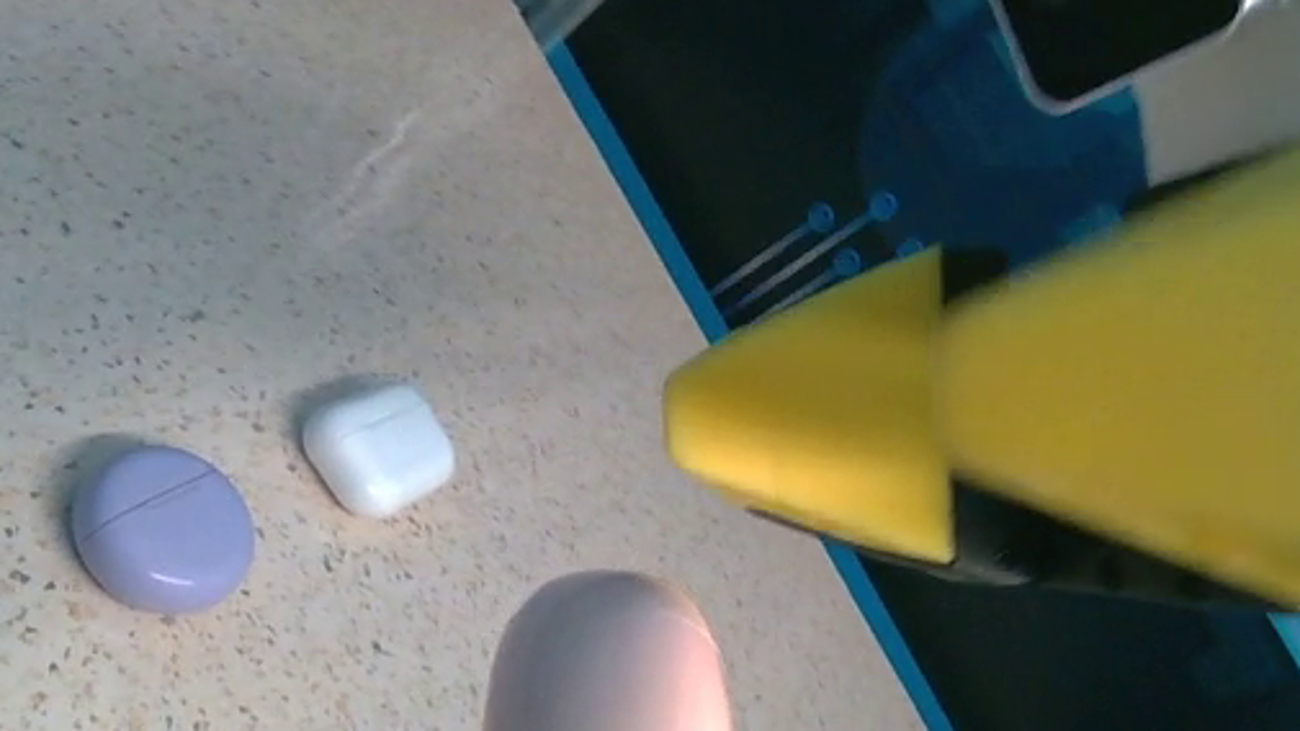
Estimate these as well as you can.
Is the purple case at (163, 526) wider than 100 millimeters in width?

No

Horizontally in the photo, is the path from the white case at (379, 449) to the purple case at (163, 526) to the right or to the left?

left

